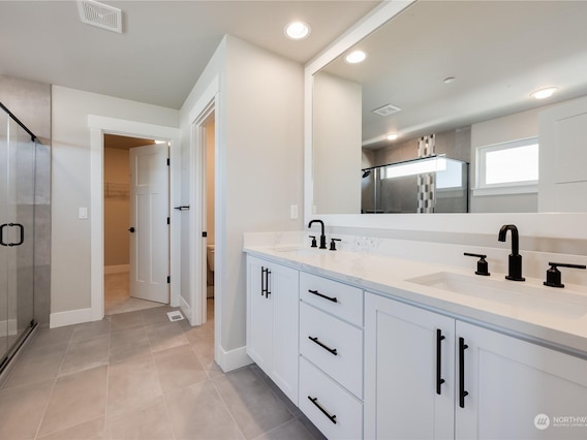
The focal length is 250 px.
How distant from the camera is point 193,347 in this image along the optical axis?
2083 mm

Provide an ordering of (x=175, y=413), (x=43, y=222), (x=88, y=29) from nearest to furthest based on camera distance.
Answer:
(x=175, y=413) → (x=88, y=29) → (x=43, y=222)

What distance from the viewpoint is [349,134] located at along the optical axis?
188cm

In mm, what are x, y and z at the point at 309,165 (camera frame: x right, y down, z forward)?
(122, -442, 2061)

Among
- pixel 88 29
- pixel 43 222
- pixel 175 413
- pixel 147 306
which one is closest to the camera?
pixel 175 413

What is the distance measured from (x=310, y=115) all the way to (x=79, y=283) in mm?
2828

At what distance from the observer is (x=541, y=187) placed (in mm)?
1050

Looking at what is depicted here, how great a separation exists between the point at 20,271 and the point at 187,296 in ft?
4.72

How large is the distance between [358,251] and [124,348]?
2.06 metres

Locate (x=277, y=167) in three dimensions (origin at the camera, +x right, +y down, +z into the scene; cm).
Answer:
(-13, -41, 198)

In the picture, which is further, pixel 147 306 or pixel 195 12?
pixel 147 306

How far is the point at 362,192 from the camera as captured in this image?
5.80 feet

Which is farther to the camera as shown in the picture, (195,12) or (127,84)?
(127,84)

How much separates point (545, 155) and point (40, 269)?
3740 mm

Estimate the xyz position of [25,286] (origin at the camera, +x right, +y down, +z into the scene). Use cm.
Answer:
(-243, 60, 214)

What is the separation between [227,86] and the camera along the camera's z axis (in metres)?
1.75

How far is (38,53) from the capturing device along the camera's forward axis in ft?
6.15

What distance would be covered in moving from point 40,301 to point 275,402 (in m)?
2.51

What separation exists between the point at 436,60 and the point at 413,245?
1.02 m

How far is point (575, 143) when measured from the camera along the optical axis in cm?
97

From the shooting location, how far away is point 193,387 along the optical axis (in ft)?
5.21

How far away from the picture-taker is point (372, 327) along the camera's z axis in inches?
37.4

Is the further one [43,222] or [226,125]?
[43,222]
